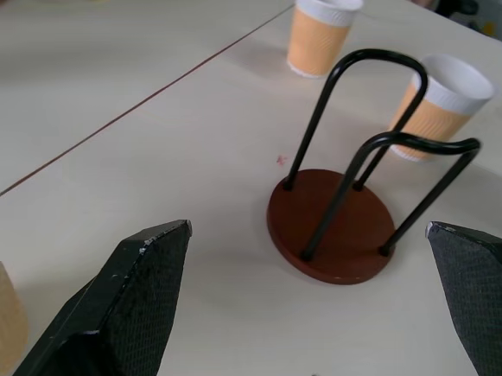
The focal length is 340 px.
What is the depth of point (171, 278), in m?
0.087
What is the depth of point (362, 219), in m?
0.276
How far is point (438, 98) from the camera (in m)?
0.298
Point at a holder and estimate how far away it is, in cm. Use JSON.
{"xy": [344, 244], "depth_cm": 25.6}
